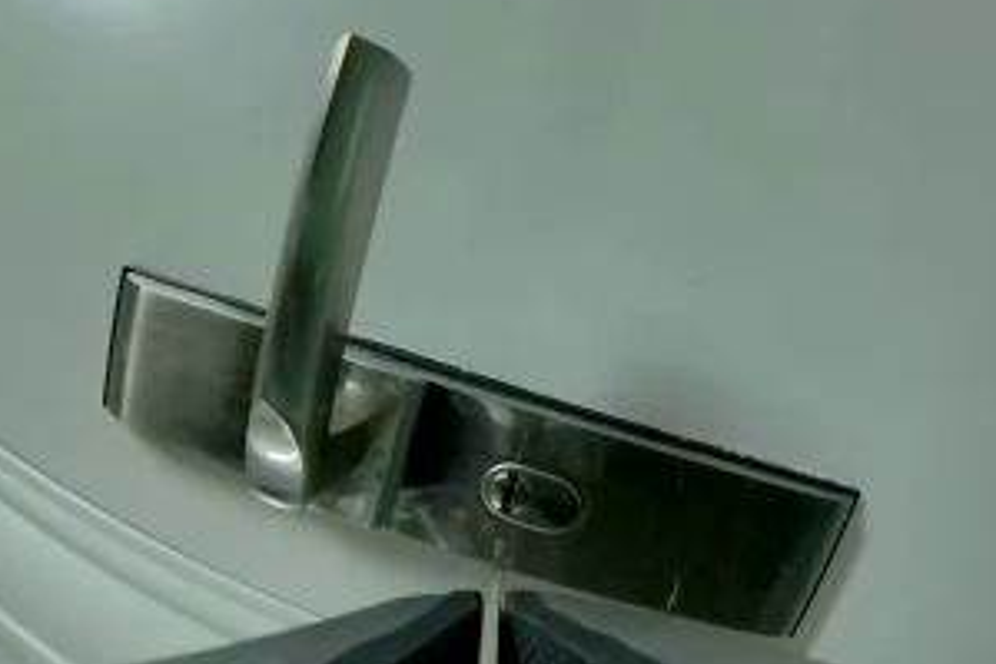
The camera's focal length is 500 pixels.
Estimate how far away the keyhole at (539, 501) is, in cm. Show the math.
Actual size ≈ 3.6 cm
Edge pixels: (484, 483), (578, 515)
Size in pixels = √((578 - 484)² + (515 - 483)²) = 99 px
Depth = focal length × actual size / size in pixels = 500 × 3.6 / 99 = 18.2 cm
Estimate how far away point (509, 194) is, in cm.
17.7
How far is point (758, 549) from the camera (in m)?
0.170
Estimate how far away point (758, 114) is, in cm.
16.4
